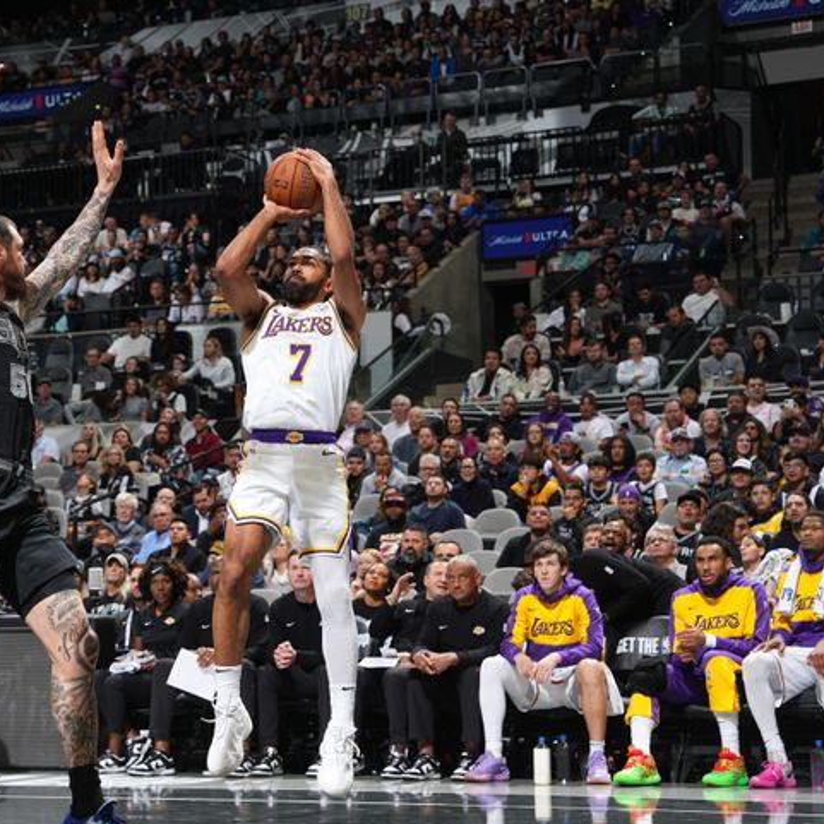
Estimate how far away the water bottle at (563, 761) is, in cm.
1100.8
